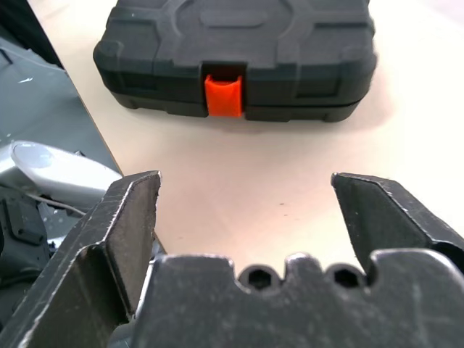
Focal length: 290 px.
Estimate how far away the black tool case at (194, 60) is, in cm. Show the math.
Physical span ≈ 22.4 cm
Opposite edges: (95, 60), (375, 60)
Span in the image = 375 − 95 = 280 px
Depth = focal length × physical span / span in the image = 290 × 22.4 / 280 = 23.2 cm
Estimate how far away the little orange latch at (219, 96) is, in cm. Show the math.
Physical span ≈ 2.8 cm
Opposite edges: (206, 96), (241, 96)
Span in the image = 241 − 206 = 35 px
Depth = focal length × physical span / span in the image = 290 × 2.8 / 35 = 23.2 cm
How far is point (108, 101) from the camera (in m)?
0.286
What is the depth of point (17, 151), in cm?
42.3
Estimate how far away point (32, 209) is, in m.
0.374
